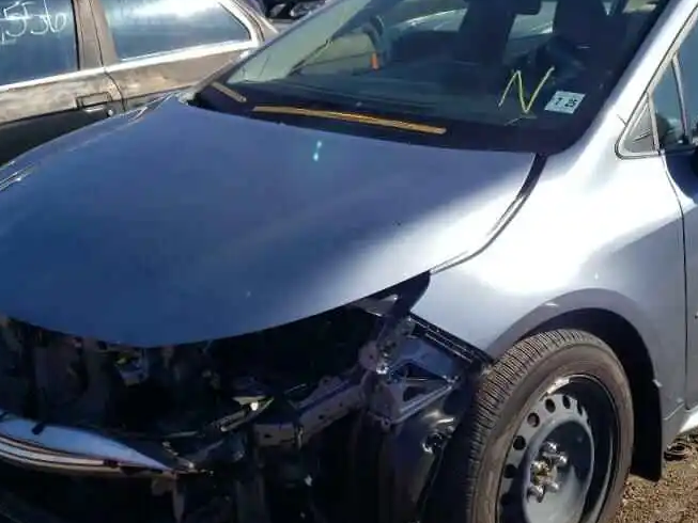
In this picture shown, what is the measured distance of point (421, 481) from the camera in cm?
241

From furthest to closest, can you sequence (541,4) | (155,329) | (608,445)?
(541,4)
(608,445)
(155,329)

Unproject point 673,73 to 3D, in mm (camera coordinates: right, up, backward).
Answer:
(973, 566, -3066)

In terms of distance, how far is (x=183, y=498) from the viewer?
2448 millimetres

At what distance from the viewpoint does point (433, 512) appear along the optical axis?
249 centimetres

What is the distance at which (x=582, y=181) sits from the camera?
2758 mm

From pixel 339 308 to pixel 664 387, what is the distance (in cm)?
105

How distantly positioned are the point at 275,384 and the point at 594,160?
1051 millimetres

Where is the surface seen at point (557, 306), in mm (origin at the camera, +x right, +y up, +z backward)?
(514, -113, -2578)

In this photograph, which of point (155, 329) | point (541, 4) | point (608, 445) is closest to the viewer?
point (155, 329)

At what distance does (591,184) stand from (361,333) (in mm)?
760

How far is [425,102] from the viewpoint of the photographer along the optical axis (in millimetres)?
3257

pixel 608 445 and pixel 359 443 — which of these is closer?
pixel 359 443

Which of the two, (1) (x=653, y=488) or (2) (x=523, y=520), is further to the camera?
(1) (x=653, y=488)

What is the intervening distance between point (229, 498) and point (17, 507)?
62cm

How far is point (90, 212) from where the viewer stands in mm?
2852

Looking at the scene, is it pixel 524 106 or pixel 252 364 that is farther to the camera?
pixel 524 106

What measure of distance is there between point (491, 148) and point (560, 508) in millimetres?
991

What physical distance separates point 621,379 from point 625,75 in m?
0.89

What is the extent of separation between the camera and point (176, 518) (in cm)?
246

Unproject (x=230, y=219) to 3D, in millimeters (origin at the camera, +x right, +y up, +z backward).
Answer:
(-293, 107, -2695)

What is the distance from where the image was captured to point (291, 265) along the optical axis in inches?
97.8

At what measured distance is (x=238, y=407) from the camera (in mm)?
2395
